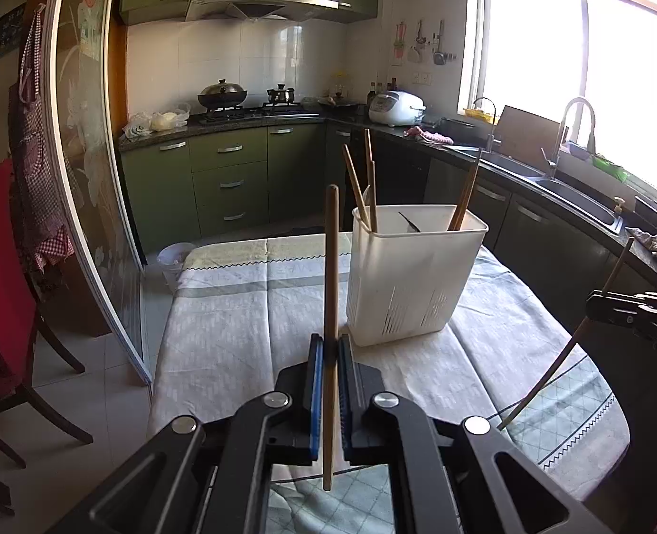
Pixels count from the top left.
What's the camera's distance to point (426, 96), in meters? 1.606
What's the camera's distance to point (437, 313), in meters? 0.342
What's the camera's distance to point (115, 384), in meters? 0.932
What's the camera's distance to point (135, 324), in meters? 1.045
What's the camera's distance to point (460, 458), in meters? 0.060
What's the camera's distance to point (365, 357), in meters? 0.333
